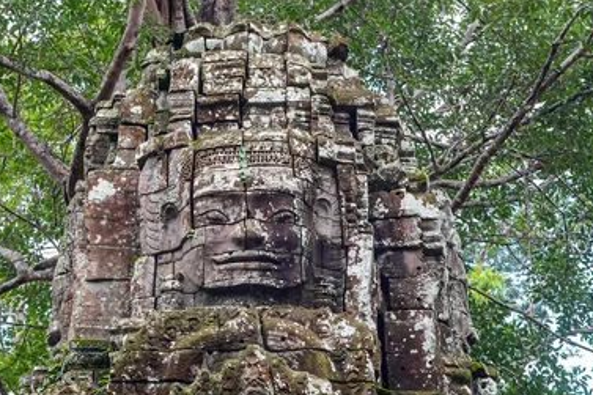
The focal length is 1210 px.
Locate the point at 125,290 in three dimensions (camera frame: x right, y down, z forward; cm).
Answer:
(-151, 81, 1061)

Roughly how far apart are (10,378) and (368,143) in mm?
8477

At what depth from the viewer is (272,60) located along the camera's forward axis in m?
11.3

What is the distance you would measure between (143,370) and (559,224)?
39.9 feet

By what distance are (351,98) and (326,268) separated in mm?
1878

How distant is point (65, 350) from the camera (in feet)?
33.8

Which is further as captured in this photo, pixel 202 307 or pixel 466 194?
pixel 466 194

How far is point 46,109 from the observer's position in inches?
765

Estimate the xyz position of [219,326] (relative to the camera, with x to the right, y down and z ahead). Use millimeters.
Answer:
(-575, 963, 9038)

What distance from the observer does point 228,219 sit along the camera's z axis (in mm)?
9900

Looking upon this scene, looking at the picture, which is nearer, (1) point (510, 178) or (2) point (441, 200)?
(2) point (441, 200)

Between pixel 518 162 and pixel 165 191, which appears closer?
pixel 165 191

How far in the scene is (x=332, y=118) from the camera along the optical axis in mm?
11167

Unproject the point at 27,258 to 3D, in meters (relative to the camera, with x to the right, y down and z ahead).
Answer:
(-3.80, 0.87, 17.03)

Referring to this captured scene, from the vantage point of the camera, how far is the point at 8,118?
15203mm

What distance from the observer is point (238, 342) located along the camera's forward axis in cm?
890

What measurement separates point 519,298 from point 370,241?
1940 centimetres

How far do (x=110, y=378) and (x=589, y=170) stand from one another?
31.8 ft

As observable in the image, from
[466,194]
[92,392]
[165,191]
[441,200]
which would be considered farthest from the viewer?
[466,194]

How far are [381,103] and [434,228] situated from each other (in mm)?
1354

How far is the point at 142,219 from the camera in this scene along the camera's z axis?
10.7 m

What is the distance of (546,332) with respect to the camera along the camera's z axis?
60.1 ft

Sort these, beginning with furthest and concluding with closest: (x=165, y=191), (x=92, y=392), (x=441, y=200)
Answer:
1. (x=441, y=200)
2. (x=165, y=191)
3. (x=92, y=392)
